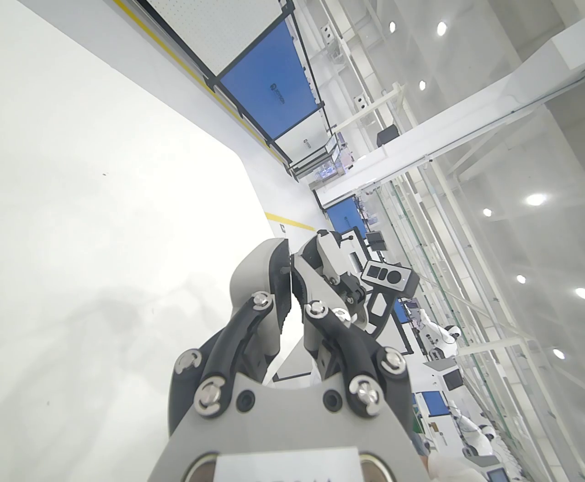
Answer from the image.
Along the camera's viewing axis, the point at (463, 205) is 11.7 feet out.
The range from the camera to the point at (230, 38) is 6.0 feet.
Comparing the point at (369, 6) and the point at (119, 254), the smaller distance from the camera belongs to the point at (119, 254).
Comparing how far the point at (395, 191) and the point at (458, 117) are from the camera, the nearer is the point at (458, 117).
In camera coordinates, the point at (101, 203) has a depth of 0.8 feet.
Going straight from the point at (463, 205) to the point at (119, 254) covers 15.7 feet.
